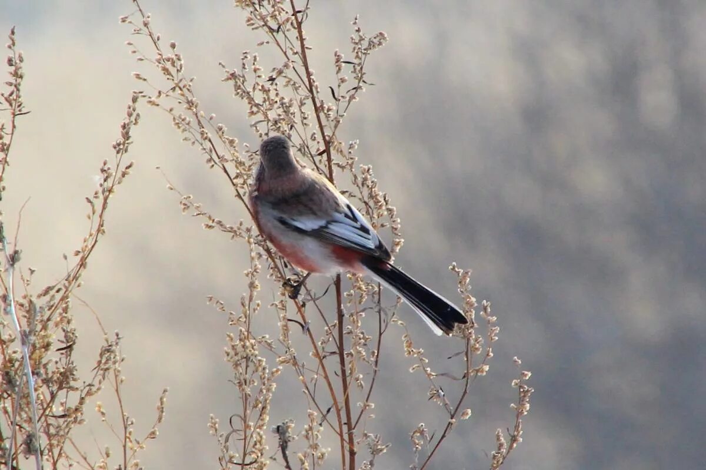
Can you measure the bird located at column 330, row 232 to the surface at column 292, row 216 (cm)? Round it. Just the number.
2
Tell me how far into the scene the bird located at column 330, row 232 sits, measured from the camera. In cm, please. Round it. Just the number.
64
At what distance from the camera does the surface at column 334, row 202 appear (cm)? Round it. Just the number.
66
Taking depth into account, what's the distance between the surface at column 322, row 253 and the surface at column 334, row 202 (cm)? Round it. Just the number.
3
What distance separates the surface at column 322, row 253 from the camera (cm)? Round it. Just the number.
63
